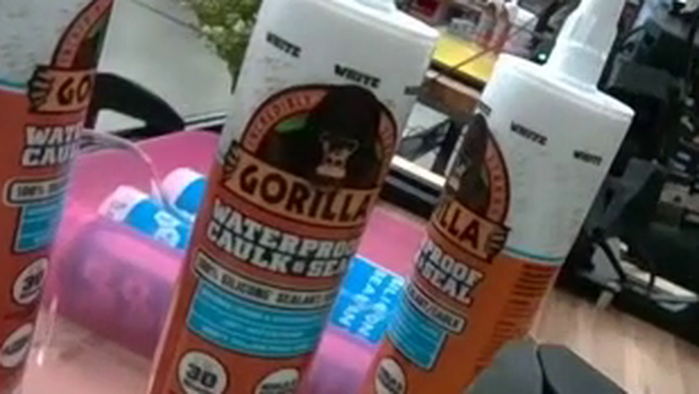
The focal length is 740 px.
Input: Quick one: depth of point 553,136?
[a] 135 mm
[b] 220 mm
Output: b
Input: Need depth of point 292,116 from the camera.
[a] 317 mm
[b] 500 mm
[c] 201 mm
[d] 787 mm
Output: c
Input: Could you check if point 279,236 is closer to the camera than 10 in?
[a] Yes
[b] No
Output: a
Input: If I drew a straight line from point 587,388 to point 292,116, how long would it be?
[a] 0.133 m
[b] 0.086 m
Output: a
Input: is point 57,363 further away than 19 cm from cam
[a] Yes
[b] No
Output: a
